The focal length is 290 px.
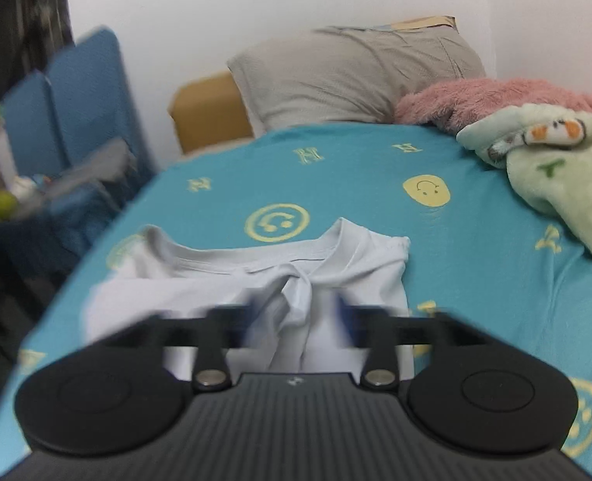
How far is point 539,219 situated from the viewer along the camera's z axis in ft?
0.836

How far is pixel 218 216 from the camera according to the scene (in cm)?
37.2

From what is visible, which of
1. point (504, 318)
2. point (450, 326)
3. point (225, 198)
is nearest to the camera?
point (450, 326)

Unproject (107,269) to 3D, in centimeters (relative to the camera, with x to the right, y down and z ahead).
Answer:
(-24.5, 4.0, 31.6)

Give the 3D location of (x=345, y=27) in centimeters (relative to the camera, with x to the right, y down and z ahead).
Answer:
(13.0, -55.3, 59.5)

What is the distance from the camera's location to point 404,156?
439 millimetres

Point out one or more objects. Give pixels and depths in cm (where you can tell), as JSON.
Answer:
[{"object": "pink plush blanket", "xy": [486, 98], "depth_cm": 36.2}, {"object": "green plush blanket", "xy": [552, 167]}, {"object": "shirt", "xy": [252, 272]}]

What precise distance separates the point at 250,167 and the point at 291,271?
0.350 metres

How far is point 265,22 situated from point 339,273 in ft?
2.678

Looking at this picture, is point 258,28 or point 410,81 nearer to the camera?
point 410,81

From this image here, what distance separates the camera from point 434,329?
7.7 centimetres

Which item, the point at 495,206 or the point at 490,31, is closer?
the point at 495,206

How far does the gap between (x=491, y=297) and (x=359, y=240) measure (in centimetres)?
13.1

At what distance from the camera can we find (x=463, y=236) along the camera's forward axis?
0.895ft

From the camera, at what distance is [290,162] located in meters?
0.472

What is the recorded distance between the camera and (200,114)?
703 millimetres

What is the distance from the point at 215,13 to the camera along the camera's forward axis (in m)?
0.645

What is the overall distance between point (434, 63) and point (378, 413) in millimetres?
756
